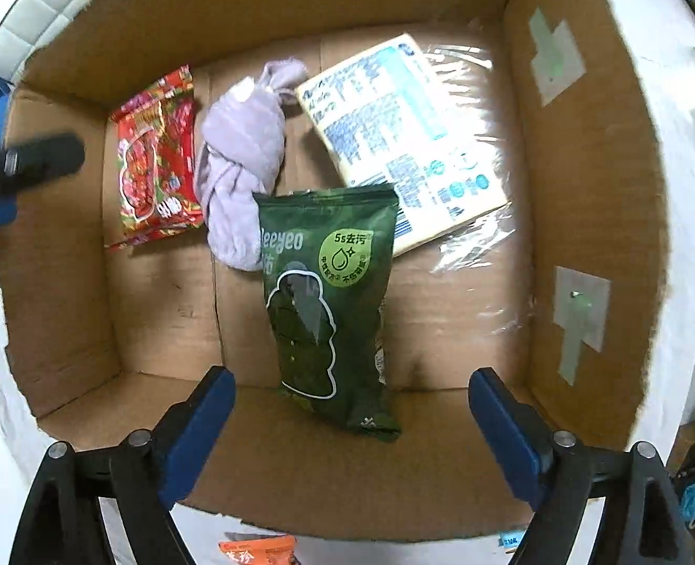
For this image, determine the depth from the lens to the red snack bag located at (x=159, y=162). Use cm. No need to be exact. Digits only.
15

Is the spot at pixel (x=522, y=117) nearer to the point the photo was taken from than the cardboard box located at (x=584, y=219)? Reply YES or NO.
NO

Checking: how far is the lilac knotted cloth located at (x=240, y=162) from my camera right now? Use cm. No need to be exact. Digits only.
14

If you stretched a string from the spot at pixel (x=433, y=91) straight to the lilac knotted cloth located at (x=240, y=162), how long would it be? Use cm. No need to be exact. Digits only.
9

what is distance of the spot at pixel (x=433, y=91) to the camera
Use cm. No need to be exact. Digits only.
11

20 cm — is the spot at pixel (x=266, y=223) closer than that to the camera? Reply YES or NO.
YES

